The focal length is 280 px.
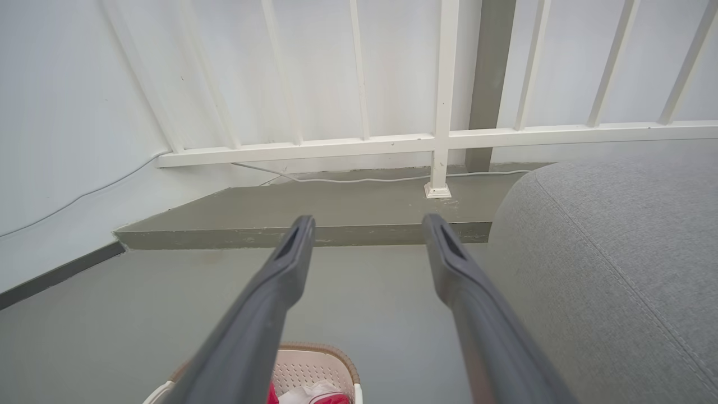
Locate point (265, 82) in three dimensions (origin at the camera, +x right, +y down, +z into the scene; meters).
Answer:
(-0.322, -0.409, 0.939)

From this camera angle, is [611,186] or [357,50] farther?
[357,50]

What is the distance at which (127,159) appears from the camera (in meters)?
0.797

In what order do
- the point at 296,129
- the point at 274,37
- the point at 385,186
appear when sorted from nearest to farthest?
the point at 274,37
the point at 296,129
the point at 385,186

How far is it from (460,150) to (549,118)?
284 mm

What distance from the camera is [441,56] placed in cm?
63.4

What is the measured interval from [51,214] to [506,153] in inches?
55.93

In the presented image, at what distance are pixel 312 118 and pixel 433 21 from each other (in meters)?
0.497

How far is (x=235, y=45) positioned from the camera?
2.874ft

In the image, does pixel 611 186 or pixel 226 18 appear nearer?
pixel 611 186

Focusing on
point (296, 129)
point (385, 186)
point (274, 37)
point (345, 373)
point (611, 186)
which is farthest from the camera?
point (385, 186)

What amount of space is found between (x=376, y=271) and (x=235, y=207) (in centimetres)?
52.3

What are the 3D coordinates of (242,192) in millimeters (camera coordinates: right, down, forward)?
(-422, -31, 992)

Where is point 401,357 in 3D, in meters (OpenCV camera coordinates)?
(0.082, 0.298, 0.517)

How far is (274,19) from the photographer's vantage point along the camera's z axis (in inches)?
24.24

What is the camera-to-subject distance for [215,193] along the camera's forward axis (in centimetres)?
100.2

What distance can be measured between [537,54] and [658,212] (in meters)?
0.498

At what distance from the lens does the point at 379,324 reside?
1.898 feet

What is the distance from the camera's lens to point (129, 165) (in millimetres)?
805

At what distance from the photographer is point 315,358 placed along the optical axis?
0.421m

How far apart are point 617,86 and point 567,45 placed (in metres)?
0.170

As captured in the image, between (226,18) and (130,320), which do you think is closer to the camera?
(130,320)

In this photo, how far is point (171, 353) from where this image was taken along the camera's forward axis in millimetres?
570
